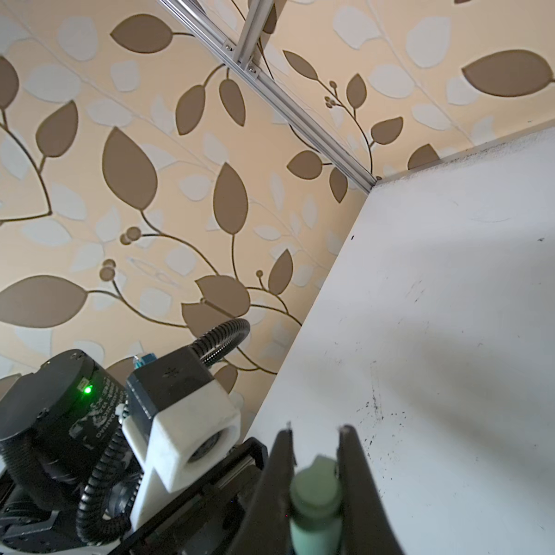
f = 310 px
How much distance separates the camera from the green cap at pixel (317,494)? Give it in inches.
2.8 in

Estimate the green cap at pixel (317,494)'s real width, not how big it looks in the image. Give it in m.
0.012 m

